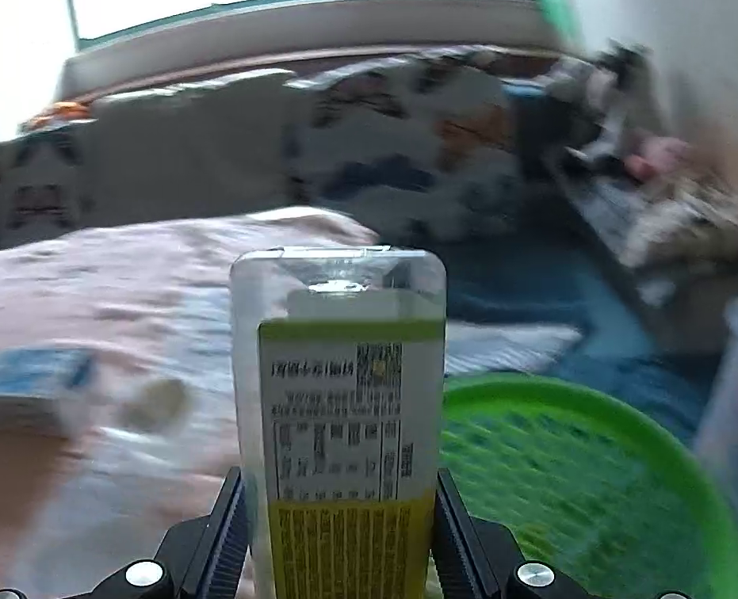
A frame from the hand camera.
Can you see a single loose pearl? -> No.
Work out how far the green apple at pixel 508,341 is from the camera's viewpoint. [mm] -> Not visible.
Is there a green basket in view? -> Yes.
